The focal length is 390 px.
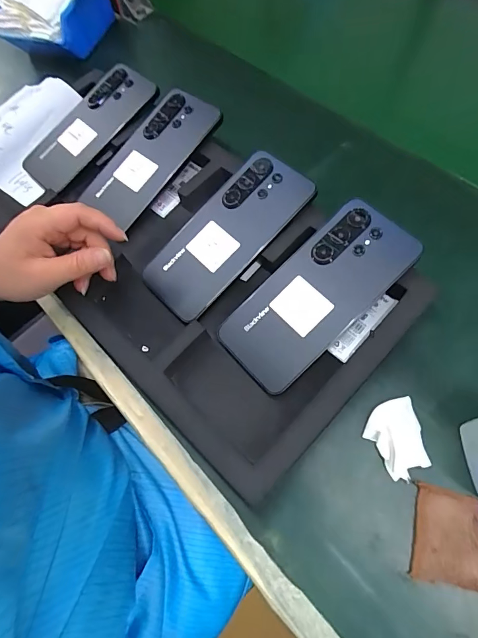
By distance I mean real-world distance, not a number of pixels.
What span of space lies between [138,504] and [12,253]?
0.254 m

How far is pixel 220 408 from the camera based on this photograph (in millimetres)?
308

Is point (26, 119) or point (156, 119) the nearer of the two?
point (156, 119)

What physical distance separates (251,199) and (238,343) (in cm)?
13.6

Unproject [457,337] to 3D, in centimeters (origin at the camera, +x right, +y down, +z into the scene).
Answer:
(17.7, 1.5, 31.4)

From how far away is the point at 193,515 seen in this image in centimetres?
41.2

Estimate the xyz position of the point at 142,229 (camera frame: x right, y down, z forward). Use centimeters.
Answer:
(-9.8, -9.2, 39.6)

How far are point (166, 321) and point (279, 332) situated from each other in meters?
0.104

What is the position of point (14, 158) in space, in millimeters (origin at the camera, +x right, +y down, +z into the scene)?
(-261, -187, 450)

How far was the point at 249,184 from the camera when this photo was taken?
1.182ft

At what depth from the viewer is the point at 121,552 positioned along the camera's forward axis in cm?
31.1

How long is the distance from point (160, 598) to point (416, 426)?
267 millimetres

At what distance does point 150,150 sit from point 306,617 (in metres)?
0.427

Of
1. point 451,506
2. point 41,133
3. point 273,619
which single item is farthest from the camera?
point 273,619

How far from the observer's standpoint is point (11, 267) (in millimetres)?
303

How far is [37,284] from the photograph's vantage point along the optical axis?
0.317 m

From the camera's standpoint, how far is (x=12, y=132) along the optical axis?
1.468 ft

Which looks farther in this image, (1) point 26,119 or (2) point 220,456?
(1) point 26,119

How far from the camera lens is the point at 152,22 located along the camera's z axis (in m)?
0.565

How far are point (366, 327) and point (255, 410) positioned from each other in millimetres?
114

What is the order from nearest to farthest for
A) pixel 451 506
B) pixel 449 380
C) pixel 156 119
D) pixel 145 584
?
pixel 451 506 → pixel 449 380 → pixel 145 584 → pixel 156 119

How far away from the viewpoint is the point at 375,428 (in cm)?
29.5

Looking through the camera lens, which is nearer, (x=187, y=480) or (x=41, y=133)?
(x=187, y=480)
